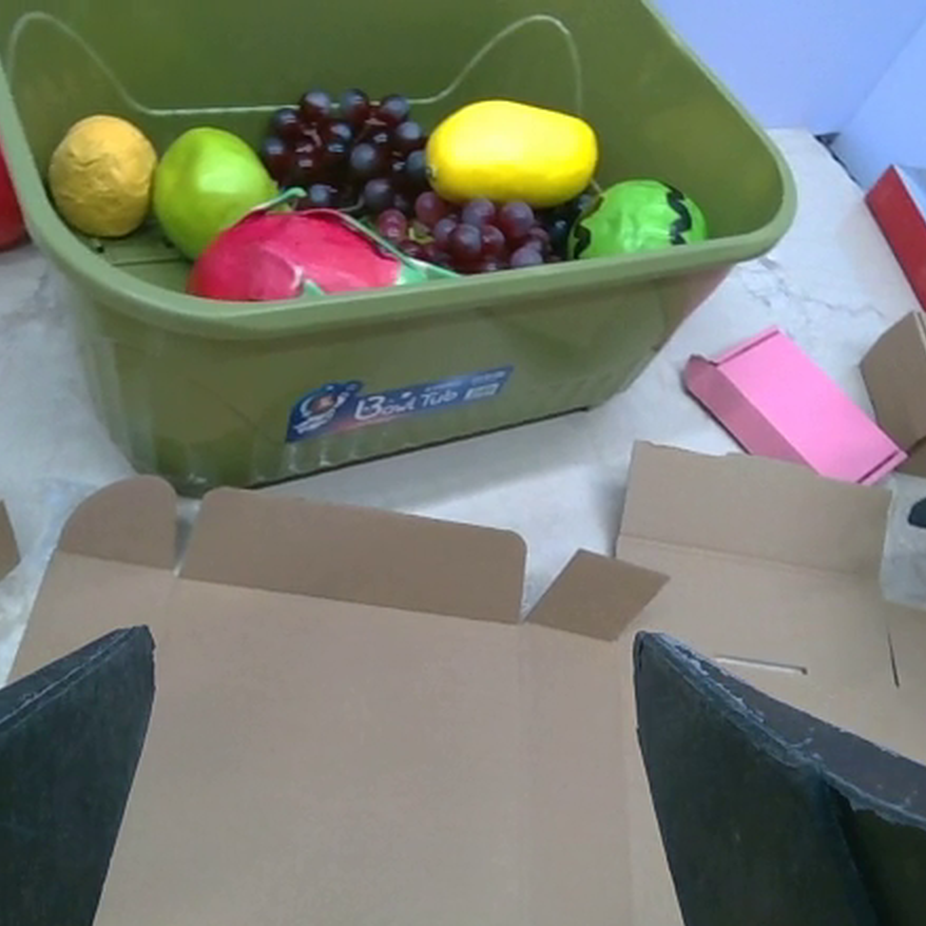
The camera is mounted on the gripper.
Q1. What's the actual width across the yellow mango-shaped fruit at (498, 148)?
A1. Roughly 5.9 cm.

Q2. What distance separates the red dragon fruit at (279, 254) from the camera?
A2. Roughly 38.6 cm.

Q3. Say the depth of the green apple at (214, 180).
A3. Roughly 43.6 cm.

